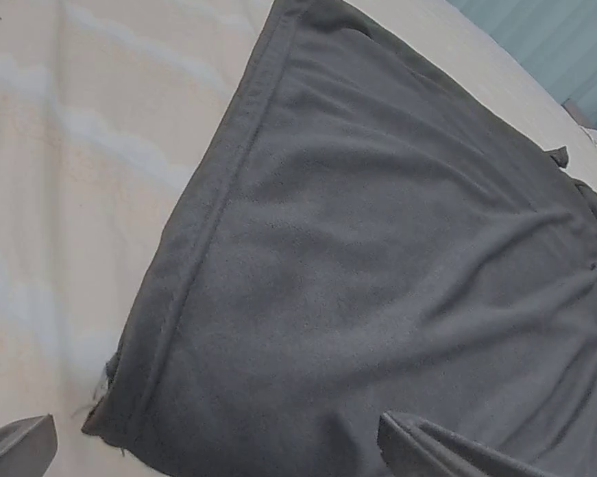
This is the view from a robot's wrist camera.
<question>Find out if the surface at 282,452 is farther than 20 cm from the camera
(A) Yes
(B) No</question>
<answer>(B) No</answer>
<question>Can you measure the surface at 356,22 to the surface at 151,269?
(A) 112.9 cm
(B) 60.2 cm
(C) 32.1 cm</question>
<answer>(C) 32.1 cm</answer>
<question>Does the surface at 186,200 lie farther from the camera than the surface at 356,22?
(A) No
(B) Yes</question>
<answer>(A) No</answer>
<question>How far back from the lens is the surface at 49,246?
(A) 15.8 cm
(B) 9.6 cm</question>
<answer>(B) 9.6 cm</answer>
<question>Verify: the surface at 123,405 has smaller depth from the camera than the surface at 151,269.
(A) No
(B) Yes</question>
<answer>(B) Yes</answer>
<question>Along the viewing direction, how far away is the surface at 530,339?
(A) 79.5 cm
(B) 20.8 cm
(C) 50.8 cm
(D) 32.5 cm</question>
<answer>(B) 20.8 cm</answer>
